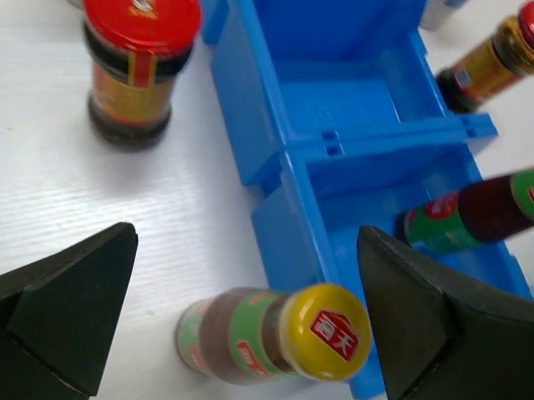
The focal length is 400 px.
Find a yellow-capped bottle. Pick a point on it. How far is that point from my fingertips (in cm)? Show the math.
Where the fingertips would meet: at (243, 233), depth ~ 14.9 cm
Yellow-capped bottle: at (247, 336), depth ~ 17.1 cm
Forward = object depth - fingertip depth = 17.1 - 14.9 = 2.2 cm
Right of the fingertips ~ 0.1 cm
Down from the fingertips ~ 4.7 cm
Distance = sqrt(forward**2 + right**2 + down**2) = sqrt(2.2**2 + 0.1**2 + 4.7**2) = 5.2 cm
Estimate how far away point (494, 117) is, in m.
0.517
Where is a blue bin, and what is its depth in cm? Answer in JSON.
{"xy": [308, 222], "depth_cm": 23.9}
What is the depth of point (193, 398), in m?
0.287
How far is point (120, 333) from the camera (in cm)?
28.5
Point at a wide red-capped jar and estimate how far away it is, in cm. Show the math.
Location: (142, 11)
Opposite edges: (89, 52), (190, 52)
Span in pixels = 190 - 89 = 101 px
True span ~ 5.7 cm
Depth = focal length * true span / span in pixels = 400 * 5.7 / 101 = 22.6 cm
